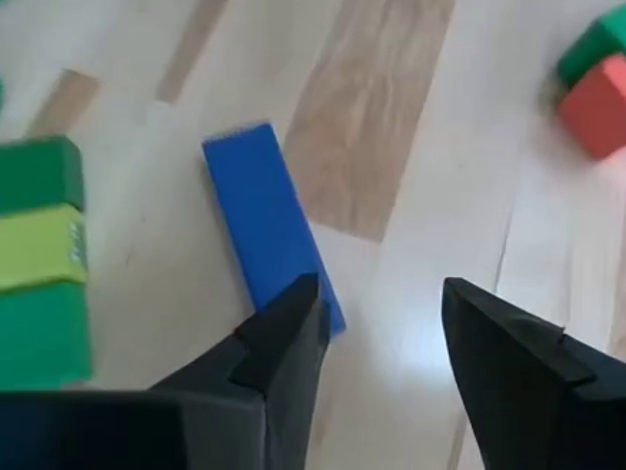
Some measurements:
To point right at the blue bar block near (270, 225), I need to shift 3.3 cm left and 0.0 cm up.
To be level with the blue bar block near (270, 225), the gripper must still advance 4.3 cm.
